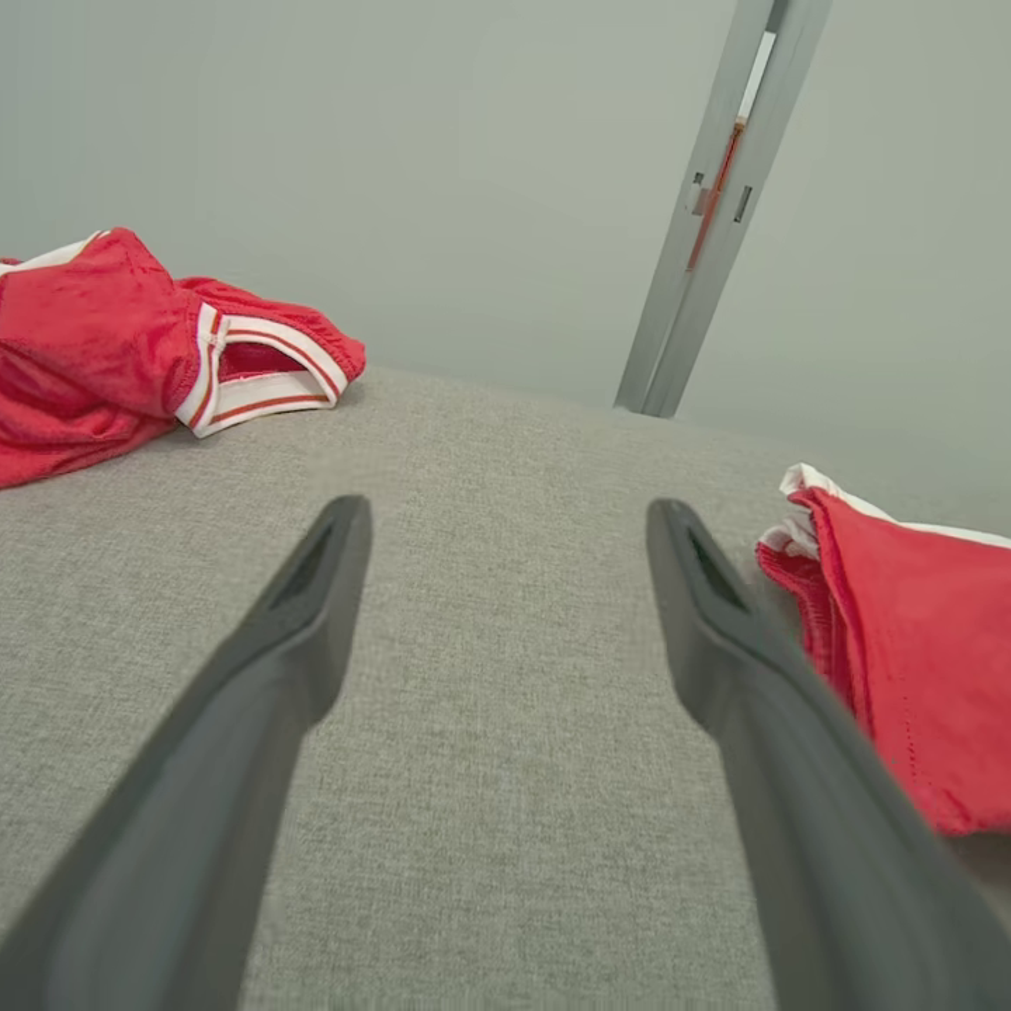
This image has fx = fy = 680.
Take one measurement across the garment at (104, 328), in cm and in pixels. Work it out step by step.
Actual size ≈ 10.9 cm
Edges: (95, 234), (118, 453)
Size in the image = √((118 − 95)² + (453 − 234)²) = 220 px
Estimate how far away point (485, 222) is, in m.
0.699
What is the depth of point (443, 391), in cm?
45.5
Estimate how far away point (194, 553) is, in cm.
27.2
